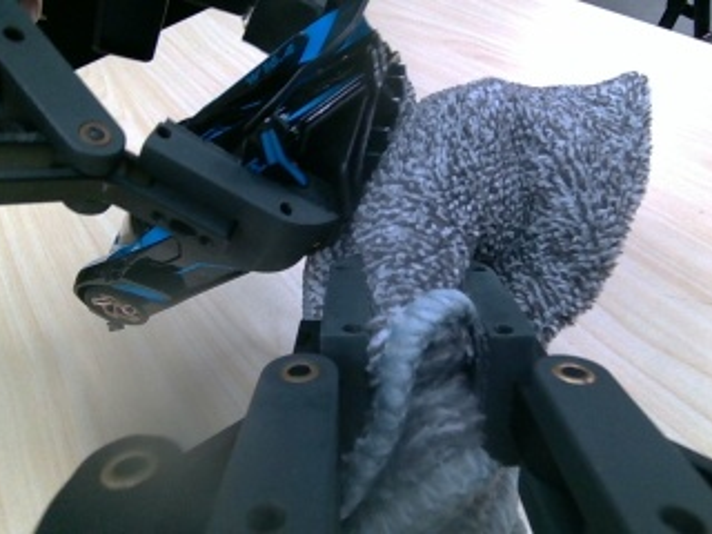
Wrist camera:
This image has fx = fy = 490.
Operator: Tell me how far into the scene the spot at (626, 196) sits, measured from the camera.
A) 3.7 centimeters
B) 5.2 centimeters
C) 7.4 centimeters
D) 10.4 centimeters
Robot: D
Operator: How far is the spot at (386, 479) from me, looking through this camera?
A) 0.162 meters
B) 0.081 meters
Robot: B
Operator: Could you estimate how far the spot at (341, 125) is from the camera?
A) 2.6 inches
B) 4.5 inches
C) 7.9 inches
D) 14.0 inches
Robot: B
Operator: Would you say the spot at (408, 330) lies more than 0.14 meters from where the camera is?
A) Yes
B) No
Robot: B
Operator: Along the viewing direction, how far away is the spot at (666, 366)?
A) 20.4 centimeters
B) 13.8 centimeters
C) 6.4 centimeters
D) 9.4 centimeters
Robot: A
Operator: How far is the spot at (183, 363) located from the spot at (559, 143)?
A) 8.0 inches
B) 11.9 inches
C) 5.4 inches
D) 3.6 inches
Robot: A
